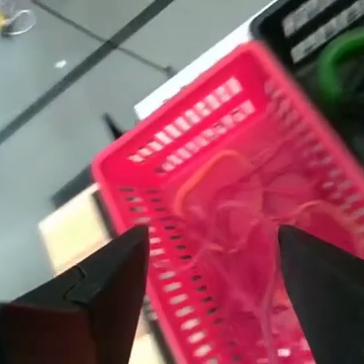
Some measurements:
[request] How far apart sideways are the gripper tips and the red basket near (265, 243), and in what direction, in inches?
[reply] 1.5 inches to the right or so.
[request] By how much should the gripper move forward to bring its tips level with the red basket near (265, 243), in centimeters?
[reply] 7.9 centimeters ahead.
